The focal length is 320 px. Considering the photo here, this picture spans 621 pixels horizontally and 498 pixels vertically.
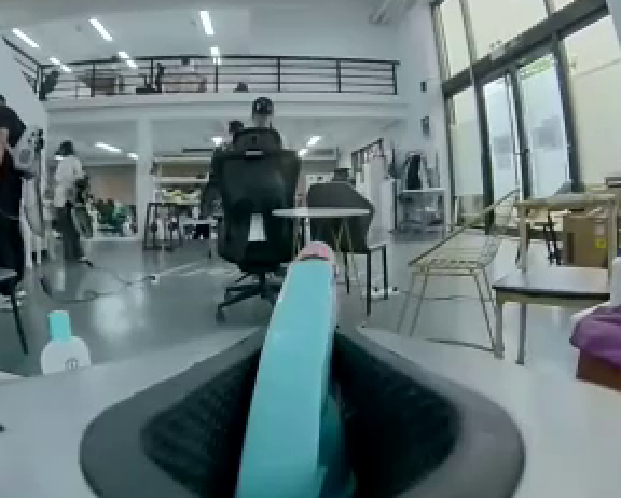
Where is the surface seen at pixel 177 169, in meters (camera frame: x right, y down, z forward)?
(-2.878, -1.641, 6.589)

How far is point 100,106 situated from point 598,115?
25.797ft

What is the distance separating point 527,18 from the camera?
305.2 cm

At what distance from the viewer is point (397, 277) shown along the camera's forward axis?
9.122ft

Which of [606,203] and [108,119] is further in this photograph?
[108,119]

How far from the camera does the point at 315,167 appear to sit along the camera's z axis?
24.264 feet

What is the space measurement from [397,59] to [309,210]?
6.14 metres

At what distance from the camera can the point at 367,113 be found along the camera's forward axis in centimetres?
610.6

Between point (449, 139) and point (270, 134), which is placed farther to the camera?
point (449, 139)

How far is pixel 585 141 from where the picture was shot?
2787mm

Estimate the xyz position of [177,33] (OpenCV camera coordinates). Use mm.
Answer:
(-2966, -4582, 5792)

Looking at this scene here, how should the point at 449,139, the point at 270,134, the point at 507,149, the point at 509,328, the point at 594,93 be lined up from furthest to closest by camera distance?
1. the point at 449,139
2. the point at 507,149
3. the point at 594,93
4. the point at 270,134
5. the point at 509,328

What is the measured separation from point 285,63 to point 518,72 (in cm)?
444.5

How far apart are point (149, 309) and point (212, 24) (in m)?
6.44

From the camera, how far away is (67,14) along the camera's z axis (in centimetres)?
487.8

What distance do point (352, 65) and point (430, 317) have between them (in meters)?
5.95

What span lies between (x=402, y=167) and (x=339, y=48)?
290.9cm

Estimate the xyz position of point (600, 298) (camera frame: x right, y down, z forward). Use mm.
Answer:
(777, 173, 731)

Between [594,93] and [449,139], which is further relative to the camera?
[449,139]

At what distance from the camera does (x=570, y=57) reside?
8.807 feet

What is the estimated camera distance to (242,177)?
5.896 feet

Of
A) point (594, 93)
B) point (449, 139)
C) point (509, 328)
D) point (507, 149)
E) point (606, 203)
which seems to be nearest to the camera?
point (606, 203)

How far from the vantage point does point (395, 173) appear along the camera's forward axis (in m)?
6.15
